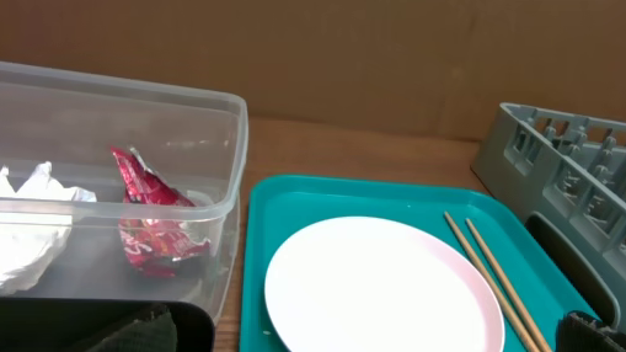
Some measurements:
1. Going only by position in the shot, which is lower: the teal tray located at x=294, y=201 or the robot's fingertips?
The robot's fingertips
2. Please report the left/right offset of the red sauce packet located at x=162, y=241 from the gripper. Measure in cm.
Left: 11.4 cm
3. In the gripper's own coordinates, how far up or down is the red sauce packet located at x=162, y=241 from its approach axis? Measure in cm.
Down: 5.4 cm
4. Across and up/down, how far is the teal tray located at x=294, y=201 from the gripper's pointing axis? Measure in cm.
Left: 7.7 cm; down: 12.8 cm
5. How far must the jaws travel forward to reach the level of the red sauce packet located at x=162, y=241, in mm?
115 mm
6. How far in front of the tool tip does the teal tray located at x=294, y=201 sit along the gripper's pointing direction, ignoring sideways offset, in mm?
301 mm
